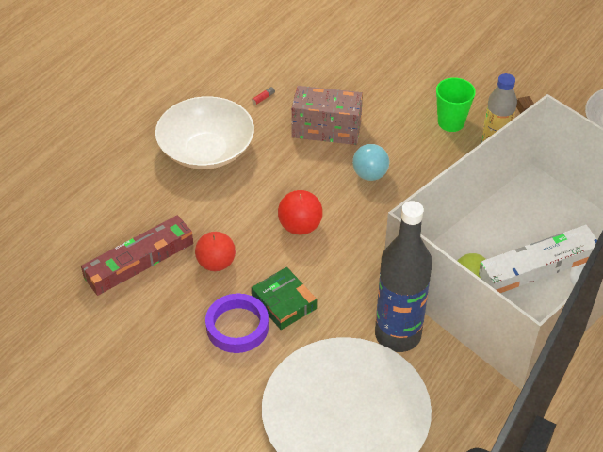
Prompt: Distance from the box at x=137, y=254 to the surface at x=479, y=107?
1) 18 centimeters
2) 74 centimeters
3) 46 centimeters
4) 28 centimeters
Response: 2

Prompt: Between the plate at x=346, y=400 and the bottle at x=403, y=284, what's the distance?
1) 120 centimeters
2) 21 centimeters
3) 38 centimeters
4) 67 centimeters
Response: 2

Prompt: How far is the surface at x=323, y=405 located from the surface at x=236, y=399?
1) 13 centimeters
2) 9 centimeters
Response: 1

Prompt: What's the camera's distance to the plate at x=346, y=400?
1) 165 centimeters
2) 96 centimeters
3) 56 centimeters
Response: 1

Prompt: What's the distance to the surface at x=28, y=262 from the camera position?
1) 386 centimeters
2) 183 centimeters
3) 266 centimeters
Response: 2

Prompt: please estimate depth for the box at x=137, y=254
1) 85 centimeters
2) 381 centimeters
3) 180 centimeters
Response: 3

Prompt: Tell me the distance from the viewpoint to the surface at x=523, y=219.
1) 189 centimeters
2) 308 centimeters
Response: 1

Prompt: Work out how far the bottle at x=403, y=284 is from the camera's viewpoint.
1) 344 centimeters
2) 158 centimeters
3) 749 centimeters
4) 72 centimeters
Response: 2

